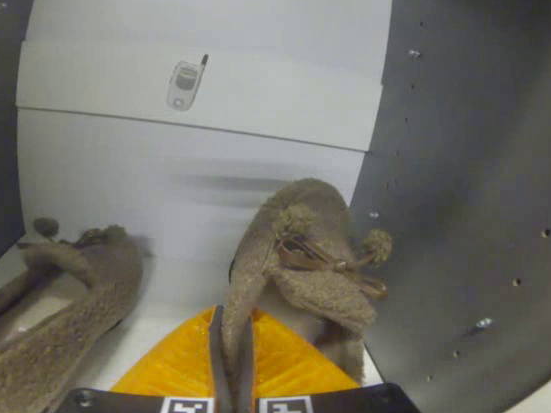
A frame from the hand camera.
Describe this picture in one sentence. A gripper with orange fingers is holding the edge of one of two fuzzy brown slippers with bows and pom-poms, in front of a white surface with a small picture of a mobile phone on it, next to a grey panel.
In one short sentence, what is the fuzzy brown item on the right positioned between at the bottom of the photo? Part of it is between the two orange fingers of the gripper.
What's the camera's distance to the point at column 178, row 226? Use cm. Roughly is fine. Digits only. 33
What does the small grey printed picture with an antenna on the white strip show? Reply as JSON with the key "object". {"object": "mobile phone"}
